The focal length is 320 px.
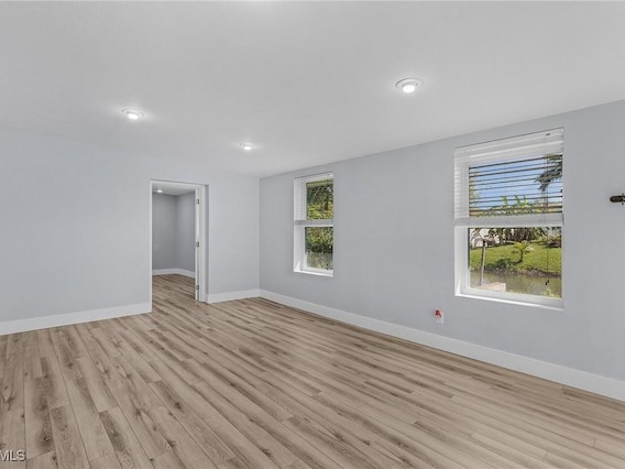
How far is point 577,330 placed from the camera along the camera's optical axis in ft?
9.07

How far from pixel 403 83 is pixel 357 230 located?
2375 mm

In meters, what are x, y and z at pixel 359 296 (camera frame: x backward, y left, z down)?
(-4.43, -0.64, 0.87)

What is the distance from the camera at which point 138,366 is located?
9.71 ft

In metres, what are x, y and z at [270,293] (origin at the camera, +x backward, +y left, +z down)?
(-5.98, 0.82, 1.12)

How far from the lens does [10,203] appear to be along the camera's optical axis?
3712 mm

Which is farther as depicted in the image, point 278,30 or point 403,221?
point 403,221

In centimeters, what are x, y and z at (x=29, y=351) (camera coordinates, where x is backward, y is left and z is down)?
(-321, 298, 123)

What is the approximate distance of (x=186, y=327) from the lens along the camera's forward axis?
4198 mm

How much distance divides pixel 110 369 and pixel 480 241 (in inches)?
154

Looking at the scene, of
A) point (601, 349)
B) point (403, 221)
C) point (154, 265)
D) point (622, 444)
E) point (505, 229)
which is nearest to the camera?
point (622, 444)

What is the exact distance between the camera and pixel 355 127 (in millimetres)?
3294

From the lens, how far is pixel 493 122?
3.11 meters

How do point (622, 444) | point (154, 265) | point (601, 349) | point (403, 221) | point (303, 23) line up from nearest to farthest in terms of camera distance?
point (303, 23) → point (622, 444) → point (601, 349) → point (403, 221) → point (154, 265)

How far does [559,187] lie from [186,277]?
818 centimetres

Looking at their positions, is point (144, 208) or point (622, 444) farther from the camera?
point (144, 208)

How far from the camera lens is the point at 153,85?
2.41 meters

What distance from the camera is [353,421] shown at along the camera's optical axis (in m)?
2.18

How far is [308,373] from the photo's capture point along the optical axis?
290cm

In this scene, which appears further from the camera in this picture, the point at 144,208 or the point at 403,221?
the point at 144,208

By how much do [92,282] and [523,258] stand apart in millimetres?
5314

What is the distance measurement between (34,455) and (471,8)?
11.0 feet

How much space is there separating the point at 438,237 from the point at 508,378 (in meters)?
1.49
